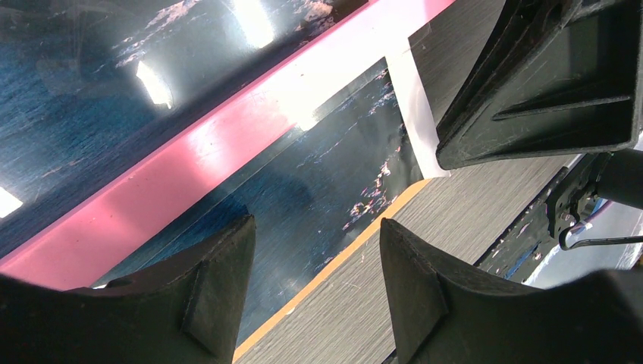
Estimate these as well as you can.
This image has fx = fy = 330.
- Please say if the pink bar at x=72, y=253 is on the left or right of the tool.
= left
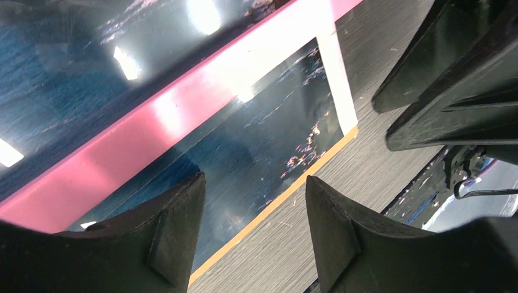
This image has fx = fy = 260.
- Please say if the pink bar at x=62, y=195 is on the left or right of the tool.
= left
